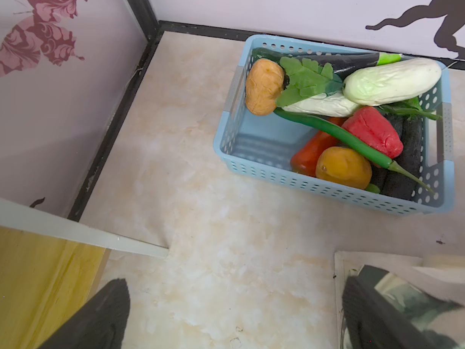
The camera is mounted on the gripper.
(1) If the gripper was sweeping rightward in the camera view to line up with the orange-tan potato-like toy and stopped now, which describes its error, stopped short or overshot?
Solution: Stopped short.
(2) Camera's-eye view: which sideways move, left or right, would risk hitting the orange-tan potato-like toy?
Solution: Right.
